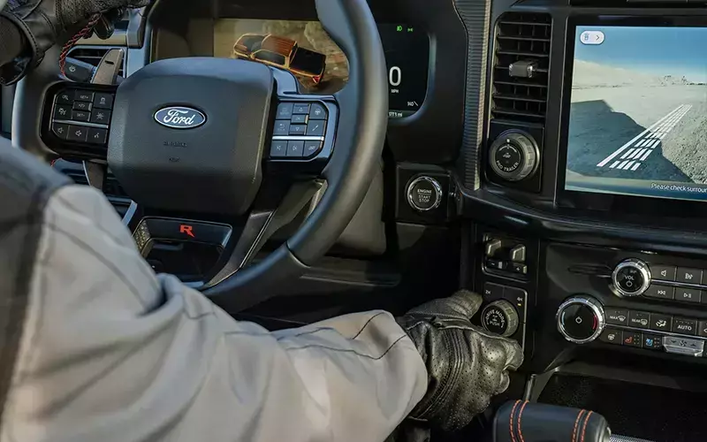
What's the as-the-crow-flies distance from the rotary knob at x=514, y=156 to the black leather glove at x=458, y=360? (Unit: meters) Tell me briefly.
Around 0.24 metres.
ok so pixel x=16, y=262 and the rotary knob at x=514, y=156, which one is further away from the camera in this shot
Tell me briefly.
The rotary knob at x=514, y=156 lies farther out.
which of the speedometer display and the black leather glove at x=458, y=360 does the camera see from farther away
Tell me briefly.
The speedometer display is the farther one.
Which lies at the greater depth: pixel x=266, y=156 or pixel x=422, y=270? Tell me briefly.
Pixel x=422, y=270 is deeper.
